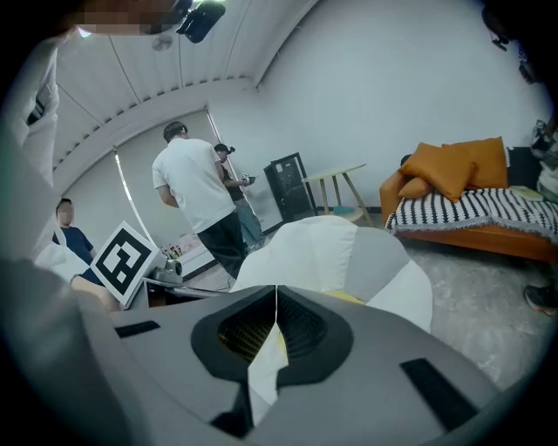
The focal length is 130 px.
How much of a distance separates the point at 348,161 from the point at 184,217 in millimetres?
2481

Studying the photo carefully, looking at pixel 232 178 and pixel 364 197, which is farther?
pixel 232 178

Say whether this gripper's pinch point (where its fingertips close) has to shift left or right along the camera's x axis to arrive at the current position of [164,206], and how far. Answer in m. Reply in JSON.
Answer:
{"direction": "left", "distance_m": 1.777}

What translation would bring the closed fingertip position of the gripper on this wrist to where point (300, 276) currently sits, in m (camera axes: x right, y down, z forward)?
(0.108, 0.229, 0.512)

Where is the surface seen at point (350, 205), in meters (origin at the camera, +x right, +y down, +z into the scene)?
(1.023, -0.209, 1.760)

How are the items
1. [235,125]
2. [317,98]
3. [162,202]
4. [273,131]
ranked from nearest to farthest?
[317,98] < [162,202] < [235,125] < [273,131]

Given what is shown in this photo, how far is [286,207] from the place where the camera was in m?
1.86

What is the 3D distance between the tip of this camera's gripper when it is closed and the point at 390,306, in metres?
0.52

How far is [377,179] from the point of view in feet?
4.17

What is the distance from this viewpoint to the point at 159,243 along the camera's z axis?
165.6 cm

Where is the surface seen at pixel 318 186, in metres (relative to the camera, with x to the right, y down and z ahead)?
(0.635, -0.538, 2.079)

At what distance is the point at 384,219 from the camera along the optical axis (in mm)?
797

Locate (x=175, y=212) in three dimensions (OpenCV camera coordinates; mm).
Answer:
(-1623, -103, 1744)

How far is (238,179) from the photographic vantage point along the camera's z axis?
1990mm

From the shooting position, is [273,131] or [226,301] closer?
[226,301]

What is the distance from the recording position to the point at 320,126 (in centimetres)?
150.1

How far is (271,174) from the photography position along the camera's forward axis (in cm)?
188.7

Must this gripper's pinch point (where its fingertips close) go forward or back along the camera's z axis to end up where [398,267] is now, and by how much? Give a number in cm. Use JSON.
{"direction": "forward", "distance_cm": 29.1}

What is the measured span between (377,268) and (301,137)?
203.5 cm

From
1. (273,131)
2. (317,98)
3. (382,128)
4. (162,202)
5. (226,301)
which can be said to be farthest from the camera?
(273,131)

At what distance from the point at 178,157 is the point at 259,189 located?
4.926 ft

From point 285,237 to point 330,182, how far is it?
1510 mm

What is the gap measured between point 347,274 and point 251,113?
2.65 m

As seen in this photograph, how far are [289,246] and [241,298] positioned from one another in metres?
0.59

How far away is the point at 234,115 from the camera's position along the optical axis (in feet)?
5.93

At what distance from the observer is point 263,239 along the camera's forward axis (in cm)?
181.7
